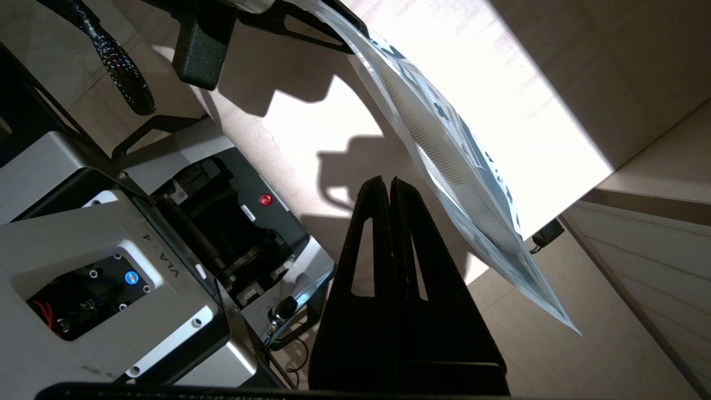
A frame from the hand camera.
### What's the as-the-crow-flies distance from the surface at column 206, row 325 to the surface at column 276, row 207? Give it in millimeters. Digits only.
401

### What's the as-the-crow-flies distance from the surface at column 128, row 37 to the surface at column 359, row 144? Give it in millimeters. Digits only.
1119

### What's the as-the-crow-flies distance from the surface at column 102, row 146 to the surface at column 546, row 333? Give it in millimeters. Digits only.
1482

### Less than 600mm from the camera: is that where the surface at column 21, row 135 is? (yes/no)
Yes

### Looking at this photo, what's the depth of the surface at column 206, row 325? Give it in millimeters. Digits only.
441

